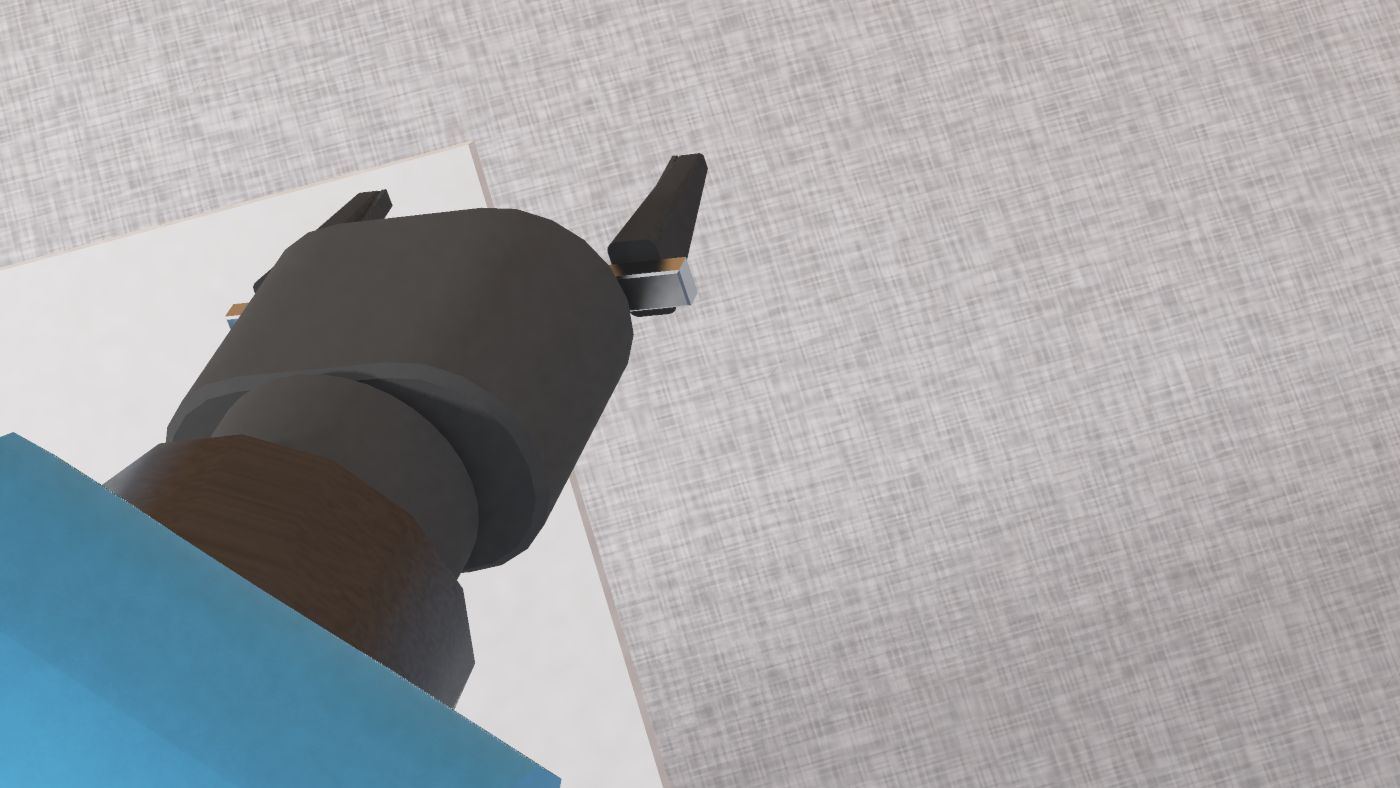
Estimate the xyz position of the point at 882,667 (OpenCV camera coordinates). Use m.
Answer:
(0.084, 0.126, 1.656)

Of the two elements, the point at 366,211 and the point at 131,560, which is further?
the point at 366,211

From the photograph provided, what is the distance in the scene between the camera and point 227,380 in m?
0.709

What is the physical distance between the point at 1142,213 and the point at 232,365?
3.534 feet

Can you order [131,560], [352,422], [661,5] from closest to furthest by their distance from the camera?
[131,560], [352,422], [661,5]

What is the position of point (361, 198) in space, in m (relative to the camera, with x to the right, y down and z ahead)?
(-0.077, -0.044, 0.812)

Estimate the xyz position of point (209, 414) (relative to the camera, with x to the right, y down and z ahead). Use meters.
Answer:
(-0.097, 0.004, 0.712)

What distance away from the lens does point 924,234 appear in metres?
1.739

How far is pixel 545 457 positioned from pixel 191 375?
10.36 inches

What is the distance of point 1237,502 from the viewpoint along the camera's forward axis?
168.5 centimetres

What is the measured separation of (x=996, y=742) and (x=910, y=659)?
0.182 feet

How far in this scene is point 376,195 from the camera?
2.666 ft

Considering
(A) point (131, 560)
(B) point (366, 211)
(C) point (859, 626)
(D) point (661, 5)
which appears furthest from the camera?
(D) point (661, 5)

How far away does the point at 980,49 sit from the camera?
1777 millimetres

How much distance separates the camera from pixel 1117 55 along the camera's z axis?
1.775 metres

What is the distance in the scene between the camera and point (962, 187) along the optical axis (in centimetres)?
174.9

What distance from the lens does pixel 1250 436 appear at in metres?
1.697

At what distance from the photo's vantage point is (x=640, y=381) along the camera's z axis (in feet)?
5.615

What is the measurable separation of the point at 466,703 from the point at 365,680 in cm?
29.9

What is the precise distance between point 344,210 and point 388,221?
6.3 cm

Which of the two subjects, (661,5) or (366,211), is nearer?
(366,211)

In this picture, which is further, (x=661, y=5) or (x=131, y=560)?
(x=661, y=5)

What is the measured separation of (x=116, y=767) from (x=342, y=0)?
1.242 meters
